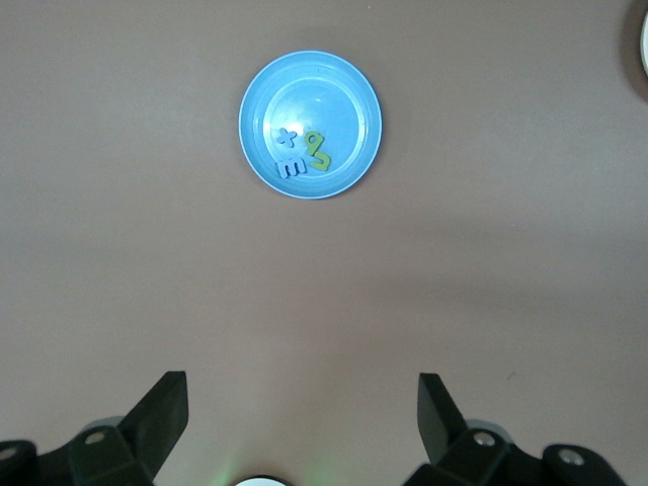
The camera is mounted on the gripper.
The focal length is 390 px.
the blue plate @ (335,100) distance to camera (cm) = 55.2
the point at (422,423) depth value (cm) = 14.5
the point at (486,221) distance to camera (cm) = 58.7
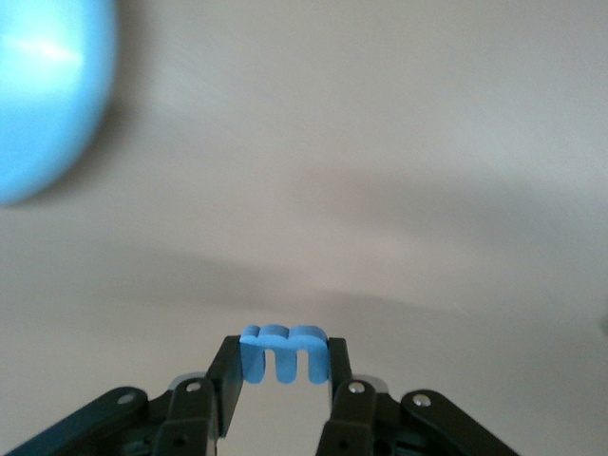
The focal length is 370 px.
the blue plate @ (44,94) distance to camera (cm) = 19.9
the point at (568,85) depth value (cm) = 19.2
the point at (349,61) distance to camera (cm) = 19.4
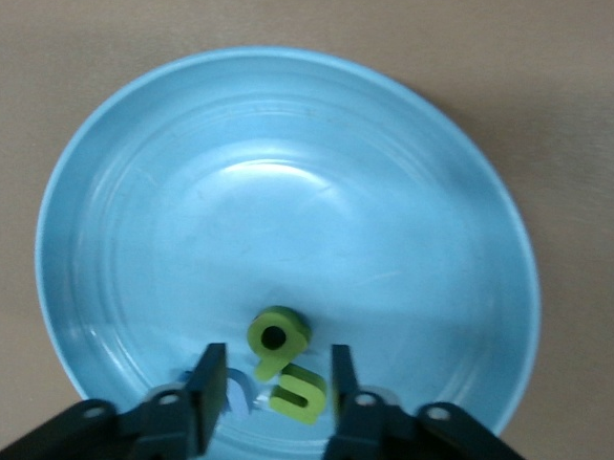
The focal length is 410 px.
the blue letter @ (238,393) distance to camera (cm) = 18.8
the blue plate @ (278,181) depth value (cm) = 16.2
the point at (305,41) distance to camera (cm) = 15.1
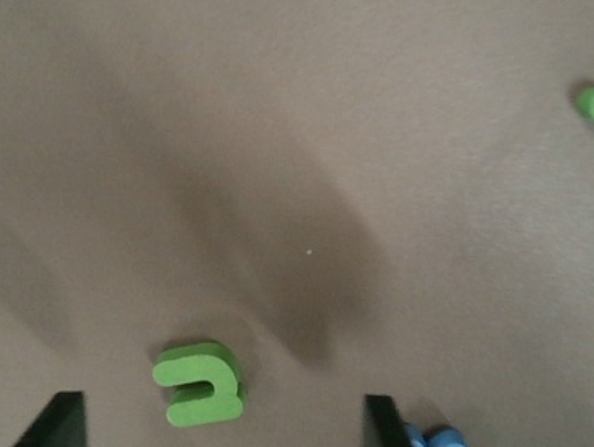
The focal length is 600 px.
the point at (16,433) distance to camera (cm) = 19.3
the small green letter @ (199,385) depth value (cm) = 18.5
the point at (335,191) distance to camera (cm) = 16.8
